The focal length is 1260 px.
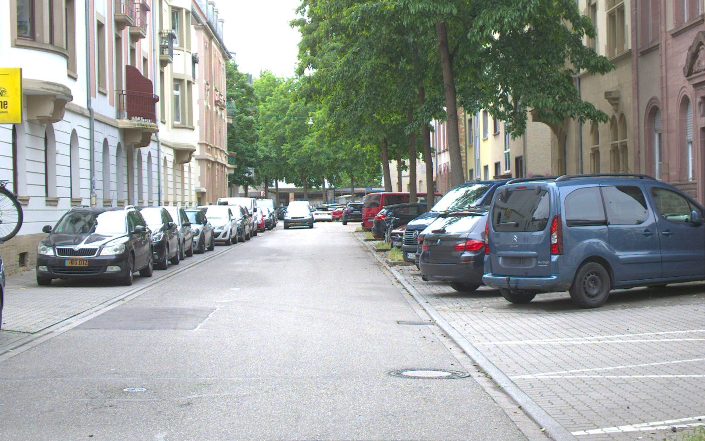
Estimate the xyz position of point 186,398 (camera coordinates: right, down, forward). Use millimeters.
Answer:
(-1331, 1470, 10231)

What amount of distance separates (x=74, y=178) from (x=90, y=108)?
3.27m

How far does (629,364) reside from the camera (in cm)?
1208

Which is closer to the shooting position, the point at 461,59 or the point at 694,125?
the point at 694,125

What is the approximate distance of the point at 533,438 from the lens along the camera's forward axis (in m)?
8.52

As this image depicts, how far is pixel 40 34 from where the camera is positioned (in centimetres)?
2877

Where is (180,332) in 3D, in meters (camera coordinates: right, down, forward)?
(-2.15, 1.46, 15.92)

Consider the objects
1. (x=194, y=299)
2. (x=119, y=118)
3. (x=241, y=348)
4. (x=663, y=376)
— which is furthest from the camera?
(x=119, y=118)

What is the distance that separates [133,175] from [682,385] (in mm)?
33898

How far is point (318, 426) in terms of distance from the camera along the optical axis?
8.97 m

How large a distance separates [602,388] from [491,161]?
54268 millimetres

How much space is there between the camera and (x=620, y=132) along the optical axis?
35.8 meters

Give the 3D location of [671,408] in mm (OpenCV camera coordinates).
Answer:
(2414, 1432, 9457)

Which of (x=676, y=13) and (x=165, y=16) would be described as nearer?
(x=676, y=13)

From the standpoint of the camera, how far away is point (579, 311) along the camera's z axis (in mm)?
17660

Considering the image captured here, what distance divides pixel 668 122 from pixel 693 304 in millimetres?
14679

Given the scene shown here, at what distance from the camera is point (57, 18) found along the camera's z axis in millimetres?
28913

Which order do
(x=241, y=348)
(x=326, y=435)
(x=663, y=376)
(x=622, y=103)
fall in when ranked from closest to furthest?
1. (x=326, y=435)
2. (x=663, y=376)
3. (x=241, y=348)
4. (x=622, y=103)

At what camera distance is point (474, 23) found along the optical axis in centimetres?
3237

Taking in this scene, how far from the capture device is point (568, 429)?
345 inches

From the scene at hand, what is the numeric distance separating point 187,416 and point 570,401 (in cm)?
301

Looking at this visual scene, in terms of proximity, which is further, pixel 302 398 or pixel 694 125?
pixel 694 125

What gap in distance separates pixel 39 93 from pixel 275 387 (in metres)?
19.0
